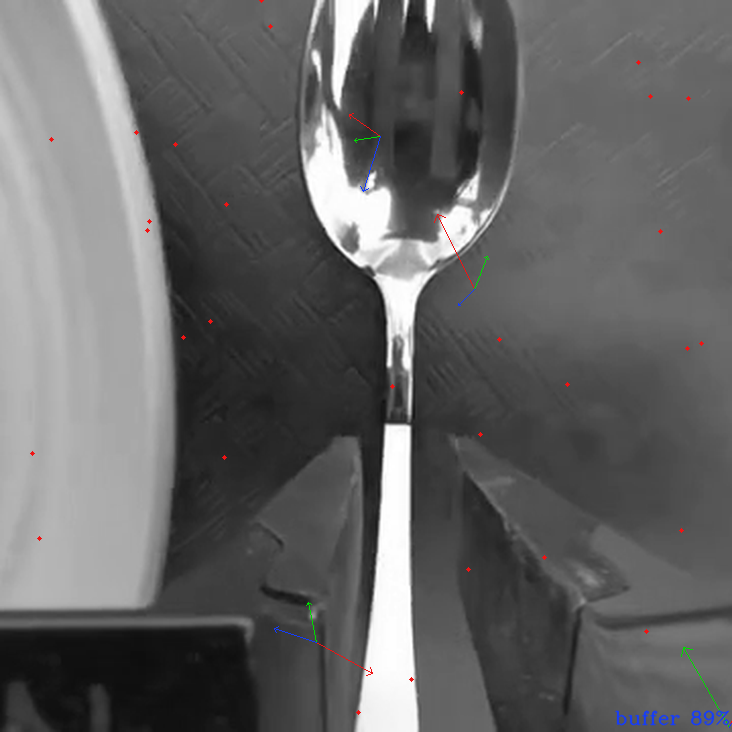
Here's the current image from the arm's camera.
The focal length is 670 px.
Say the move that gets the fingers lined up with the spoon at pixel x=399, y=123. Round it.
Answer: 0 centimetres left, then 5 centimetres up.
